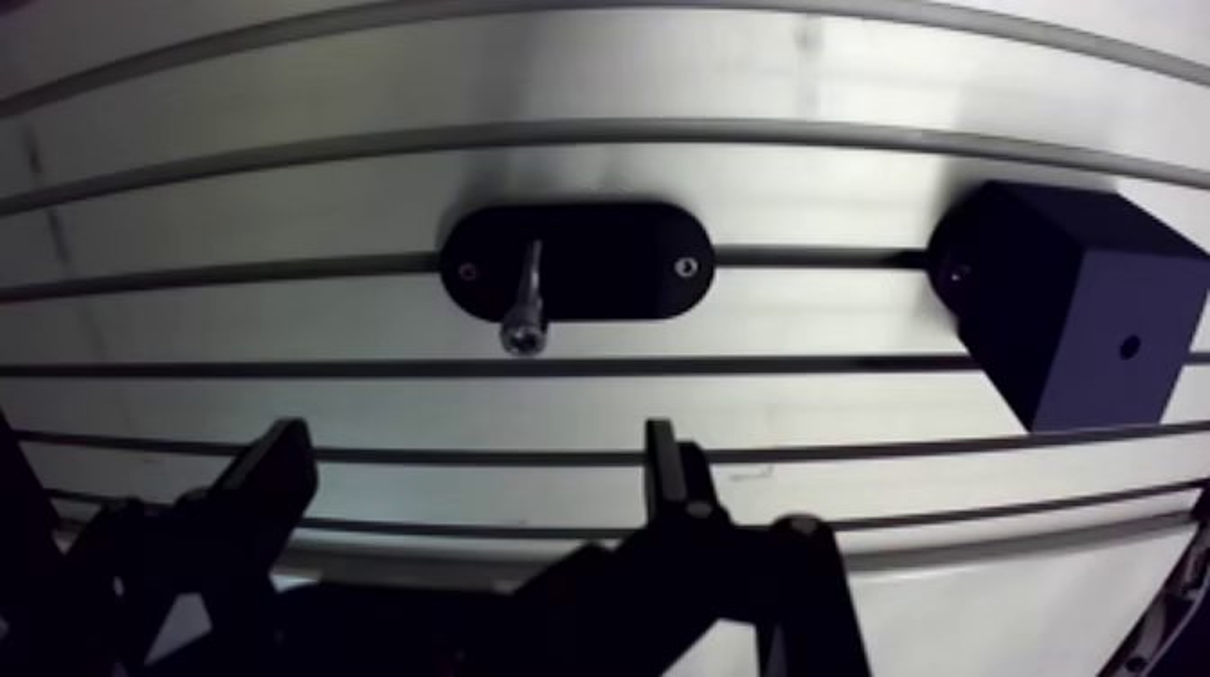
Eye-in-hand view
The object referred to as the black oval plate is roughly 10.4 cm long.
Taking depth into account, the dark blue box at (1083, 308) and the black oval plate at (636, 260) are 16.2 cm apart.
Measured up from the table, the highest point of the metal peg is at 5.5 cm.
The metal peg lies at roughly 22.0 cm from the camera.
